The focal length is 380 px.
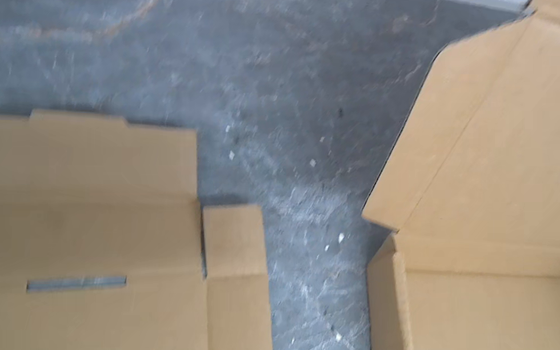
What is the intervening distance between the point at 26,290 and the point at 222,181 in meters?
0.148

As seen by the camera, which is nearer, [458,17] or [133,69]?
[133,69]

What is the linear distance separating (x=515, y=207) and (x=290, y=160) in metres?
0.189

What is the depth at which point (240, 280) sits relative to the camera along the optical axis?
0.945 ft

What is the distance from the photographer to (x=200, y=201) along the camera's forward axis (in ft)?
1.026

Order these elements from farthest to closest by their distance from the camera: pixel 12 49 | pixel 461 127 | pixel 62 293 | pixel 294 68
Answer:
pixel 294 68, pixel 12 49, pixel 62 293, pixel 461 127

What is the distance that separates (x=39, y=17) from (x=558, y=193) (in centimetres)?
43.0

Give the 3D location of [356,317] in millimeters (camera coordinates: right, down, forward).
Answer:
(64, 110, 302)

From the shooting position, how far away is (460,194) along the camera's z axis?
262 mm

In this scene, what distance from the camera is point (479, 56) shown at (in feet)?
0.642

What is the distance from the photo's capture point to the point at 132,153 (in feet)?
0.971

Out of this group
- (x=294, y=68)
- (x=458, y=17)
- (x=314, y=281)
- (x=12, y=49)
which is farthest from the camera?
(x=458, y=17)

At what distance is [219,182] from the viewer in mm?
324

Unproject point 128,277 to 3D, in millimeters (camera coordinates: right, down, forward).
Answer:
(-104, 68, 277)

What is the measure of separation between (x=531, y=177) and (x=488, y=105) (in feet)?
0.272

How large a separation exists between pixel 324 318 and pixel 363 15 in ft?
1.051

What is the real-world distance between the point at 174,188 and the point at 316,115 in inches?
5.88

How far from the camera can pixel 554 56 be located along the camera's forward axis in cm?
19.9

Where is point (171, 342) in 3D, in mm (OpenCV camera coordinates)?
(-73, 109, 264)

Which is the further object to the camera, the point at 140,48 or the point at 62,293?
the point at 140,48

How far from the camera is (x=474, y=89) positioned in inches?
8.17

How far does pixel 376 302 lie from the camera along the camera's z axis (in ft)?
0.958

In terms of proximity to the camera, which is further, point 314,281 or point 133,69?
point 133,69
